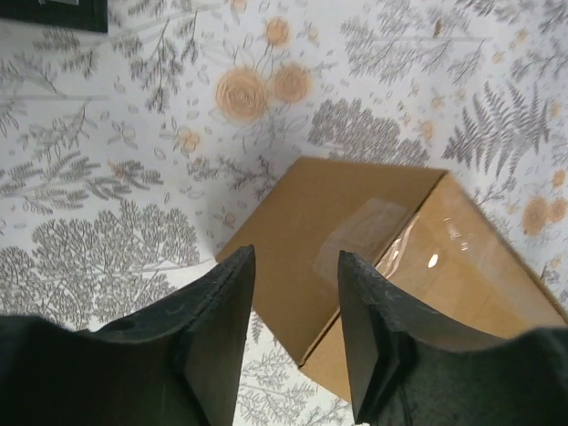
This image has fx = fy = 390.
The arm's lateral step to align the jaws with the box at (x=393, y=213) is five centimetres right.
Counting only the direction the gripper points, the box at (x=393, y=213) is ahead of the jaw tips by four centimetres.
